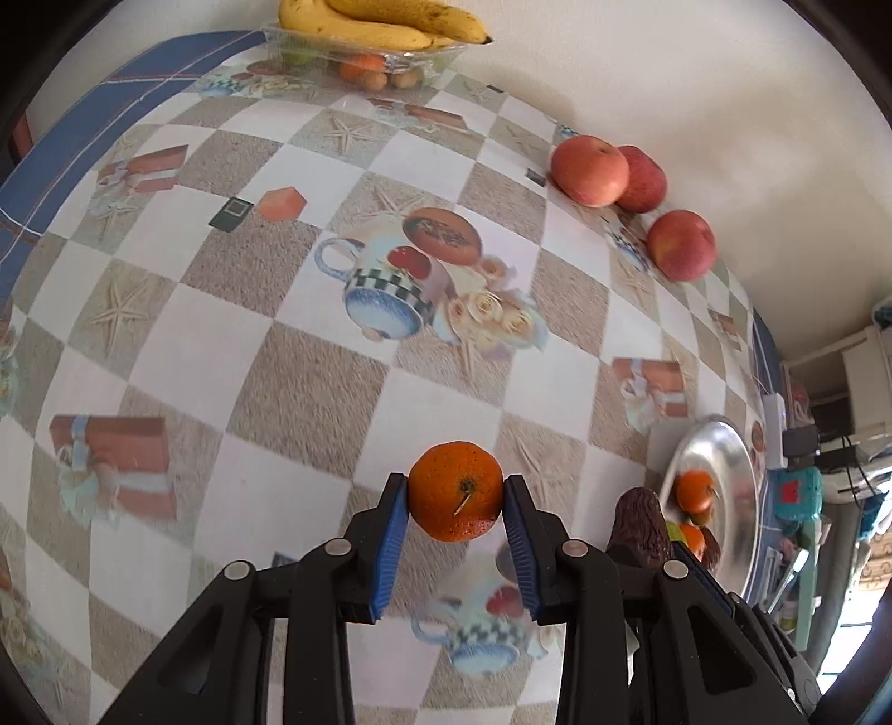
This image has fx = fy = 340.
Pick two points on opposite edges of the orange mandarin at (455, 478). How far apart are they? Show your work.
True size ≈ 3.6 cm
Edge pixels: (455, 441), (455, 542)
Apparent size = 542 − 441 = 101 px
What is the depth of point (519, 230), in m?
0.222
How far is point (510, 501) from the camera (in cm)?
10.8
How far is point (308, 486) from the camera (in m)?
0.144
